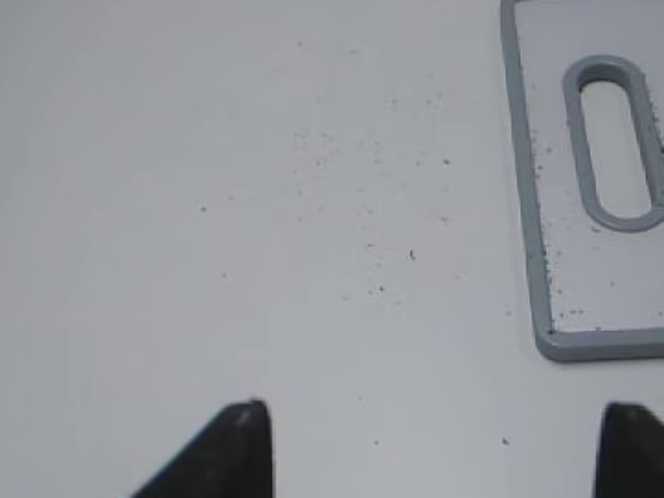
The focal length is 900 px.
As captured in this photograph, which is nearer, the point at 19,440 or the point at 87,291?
the point at 19,440

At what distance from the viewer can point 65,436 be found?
1.256ft

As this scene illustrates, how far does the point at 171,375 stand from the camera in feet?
1.281

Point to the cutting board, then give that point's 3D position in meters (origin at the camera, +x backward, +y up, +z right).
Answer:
(530, 186), at (-0.411, 0.029, 0.092)

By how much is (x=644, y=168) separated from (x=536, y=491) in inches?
6.40

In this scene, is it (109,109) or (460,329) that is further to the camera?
(109,109)

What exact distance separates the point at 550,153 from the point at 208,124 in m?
0.178

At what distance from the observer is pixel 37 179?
18.62 inches

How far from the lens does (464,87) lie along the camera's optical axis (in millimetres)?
462

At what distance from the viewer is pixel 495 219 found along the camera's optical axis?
0.409 m

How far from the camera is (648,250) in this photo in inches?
14.91

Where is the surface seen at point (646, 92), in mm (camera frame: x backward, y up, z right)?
(-431, 77, 154)

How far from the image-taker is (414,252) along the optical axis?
40.6cm

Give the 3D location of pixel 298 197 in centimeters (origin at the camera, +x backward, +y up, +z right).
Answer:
(-43.7, 2.5, -1.6)

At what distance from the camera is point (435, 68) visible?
1.552ft

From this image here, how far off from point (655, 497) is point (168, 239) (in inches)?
14.27

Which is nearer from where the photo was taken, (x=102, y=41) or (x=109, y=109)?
(x=109, y=109)

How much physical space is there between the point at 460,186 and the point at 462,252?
38 mm
